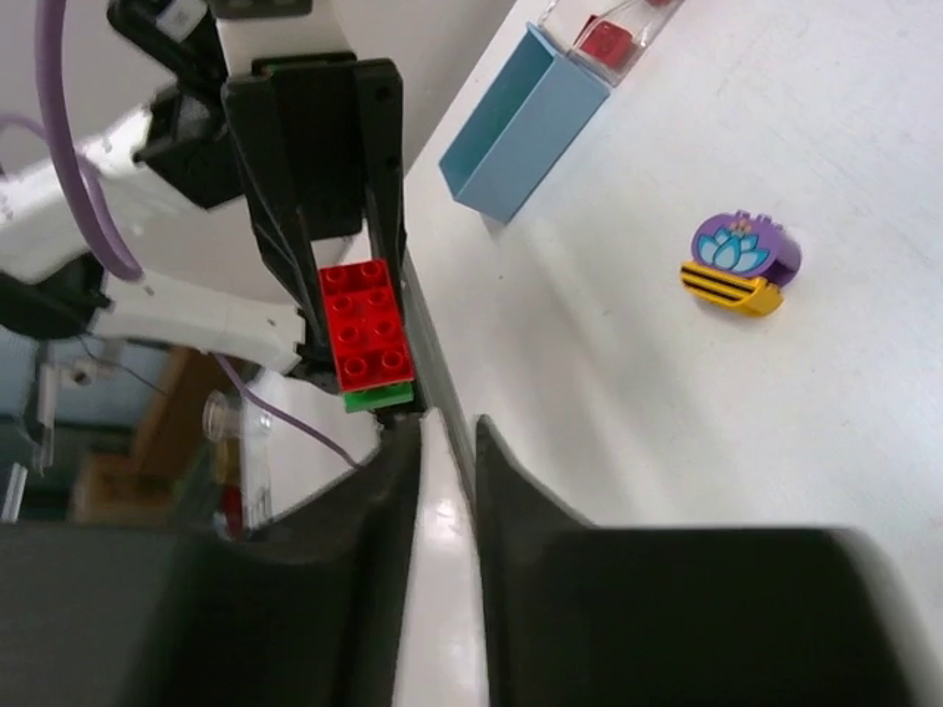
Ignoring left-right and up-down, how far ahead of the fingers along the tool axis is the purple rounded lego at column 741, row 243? Approximately 0.215 meters
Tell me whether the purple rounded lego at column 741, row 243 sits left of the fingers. No
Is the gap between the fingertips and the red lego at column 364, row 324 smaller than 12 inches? Yes
